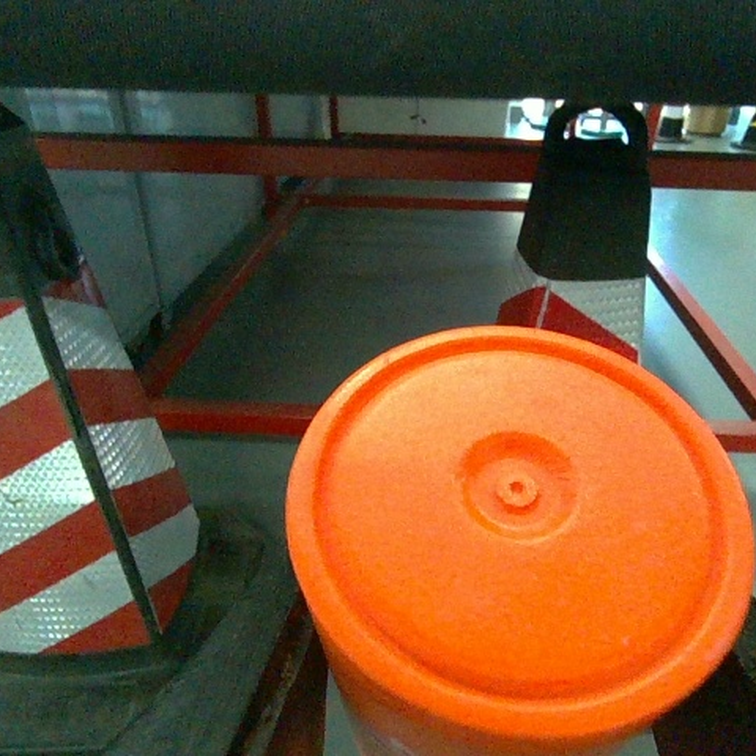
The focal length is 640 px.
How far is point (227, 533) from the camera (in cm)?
91.8
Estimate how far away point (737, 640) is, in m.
0.066
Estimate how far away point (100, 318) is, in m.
0.632
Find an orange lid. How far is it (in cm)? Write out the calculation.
Pixel: (518, 528)
Edges: (296, 457), (747, 608)
Apparent size = sqrt((747 - 296)^2 + (608 - 457)^2) = 476 px
Real size ≈ 4.8 cm
Distance from the camera = focal length * real size / apparent size = 640 * 4.8 / 476 = 6.5 cm
